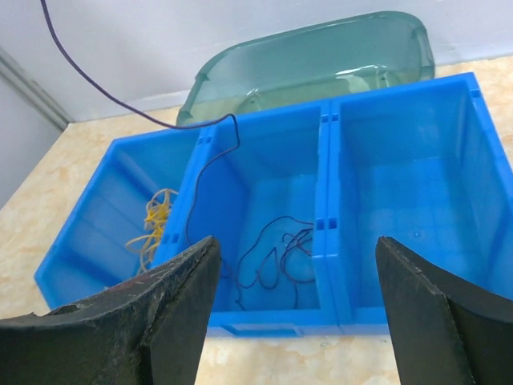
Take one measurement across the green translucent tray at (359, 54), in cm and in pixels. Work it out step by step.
Physical span ≈ 36.5 cm
Edge pixels: (194, 84), (427, 41)
Apparent span = √((427 - 194)² + (84 - 41)²) = 237 px
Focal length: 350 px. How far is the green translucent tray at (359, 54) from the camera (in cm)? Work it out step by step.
Depth = focal length × physical span / apparent span = 350 × 36.5 / 237 = 53.9 cm
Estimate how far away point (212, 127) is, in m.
0.42
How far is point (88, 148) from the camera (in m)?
0.70
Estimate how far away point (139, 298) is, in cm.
8.0
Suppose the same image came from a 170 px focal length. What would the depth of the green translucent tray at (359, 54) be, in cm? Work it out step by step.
Depth = focal length × physical span / apparent span = 170 × 36.5 / 237 = 26.2 cm
